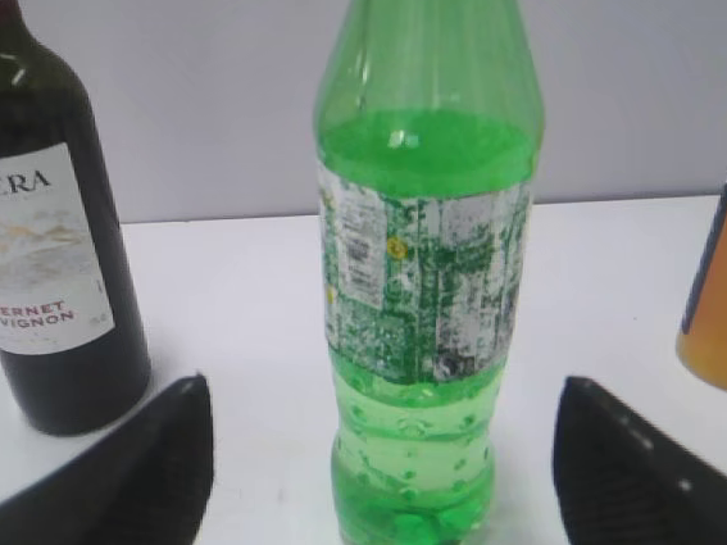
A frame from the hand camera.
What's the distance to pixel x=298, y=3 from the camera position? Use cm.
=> 39.1 centimeters
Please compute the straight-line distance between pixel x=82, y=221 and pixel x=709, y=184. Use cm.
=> 47.0 centimeters
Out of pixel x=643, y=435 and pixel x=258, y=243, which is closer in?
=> pixel x=643, y=435
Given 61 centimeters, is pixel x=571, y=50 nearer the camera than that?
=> yes
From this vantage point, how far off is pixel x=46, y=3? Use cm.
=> 37.4 centimeters
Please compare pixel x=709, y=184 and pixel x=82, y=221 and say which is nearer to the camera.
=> pixel x=82, y=221
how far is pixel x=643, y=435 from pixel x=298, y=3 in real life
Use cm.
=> 36.4 centimeters
